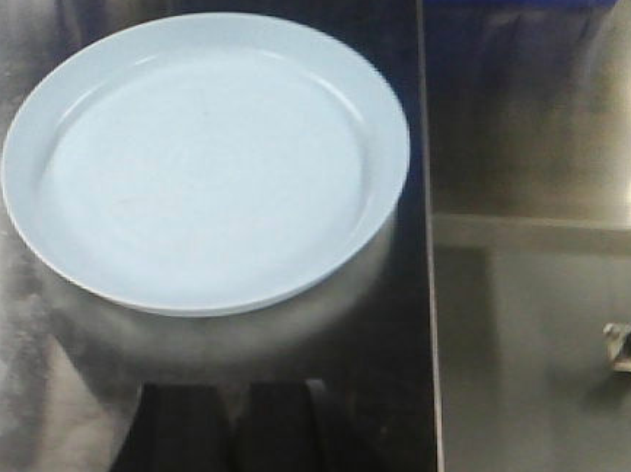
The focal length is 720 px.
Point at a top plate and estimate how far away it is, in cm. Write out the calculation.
Location: (204, 162)
Opposite edges: (2, 164), (407, 164)
Apparent size = 407 − 2 = 405 px
Real size ≈ 18.0 cm
Distance from the camera = focal length × real size ÷ apparent size = 720 × 18.0 ÷ 405 = 32.0 cm
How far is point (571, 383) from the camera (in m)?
1.02
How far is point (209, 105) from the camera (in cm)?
36.8
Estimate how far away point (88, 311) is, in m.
0.30
